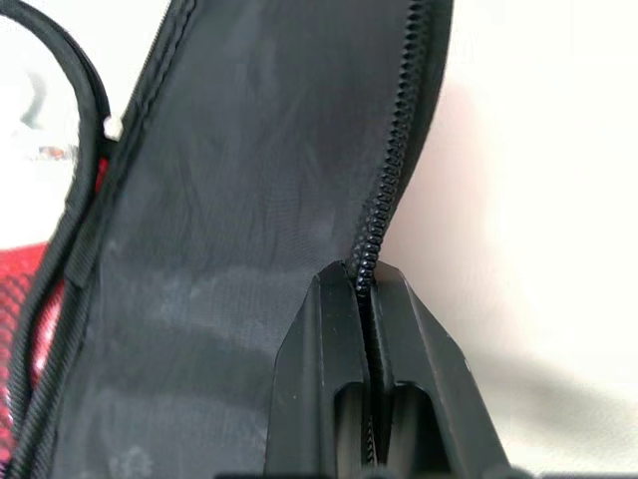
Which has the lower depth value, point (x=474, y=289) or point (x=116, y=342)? point (x=474, y=289)
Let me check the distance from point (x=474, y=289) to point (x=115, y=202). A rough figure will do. approx. 14cm
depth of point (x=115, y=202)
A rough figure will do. approx. 16cm
